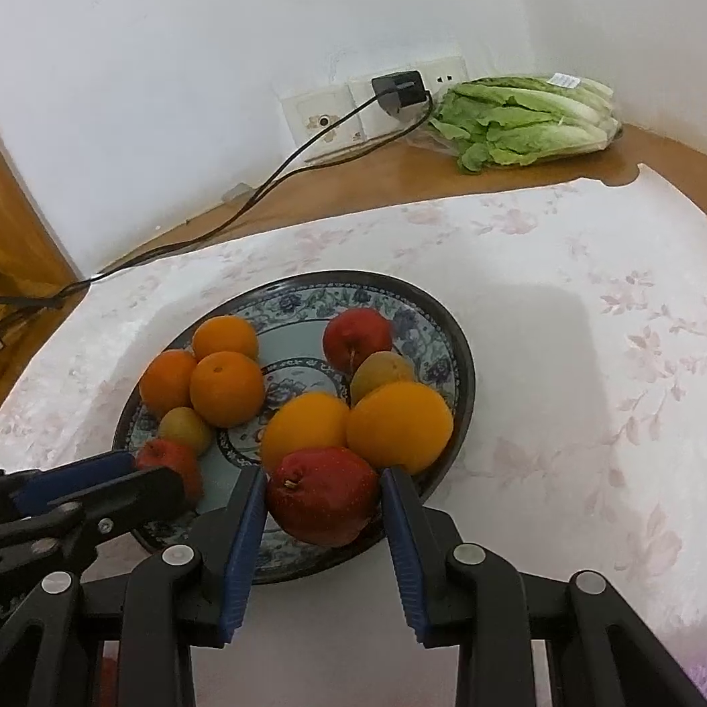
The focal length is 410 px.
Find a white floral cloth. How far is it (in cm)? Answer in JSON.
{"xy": [663, 433], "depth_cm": 12.5}
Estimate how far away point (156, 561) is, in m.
0.073
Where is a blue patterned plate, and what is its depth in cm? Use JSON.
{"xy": [290, 312], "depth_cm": 24.0}
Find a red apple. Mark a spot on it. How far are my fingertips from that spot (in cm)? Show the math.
Where the fingertips would meet: pixel (331, 484), depth ≈ 12.9 cm
Red apple: pixel (324, 490), depth ≈ 10.7 cm
Ahead = object depth - fingertip depth = 10.7 - 12.9 = -2.2 cm
Right of the fingertips ≈ -0.2 cm
Down from the fingertips ≈ -0.5 cm
Distance = √(ahead² + right² + down²) = √((-2.2)² + (-0.2)² + (-0.5)²) = 2.3 cm
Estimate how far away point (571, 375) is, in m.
0.159
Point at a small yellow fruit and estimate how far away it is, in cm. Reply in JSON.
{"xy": [182, 427], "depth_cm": 17.7}
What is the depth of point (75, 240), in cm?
44.0
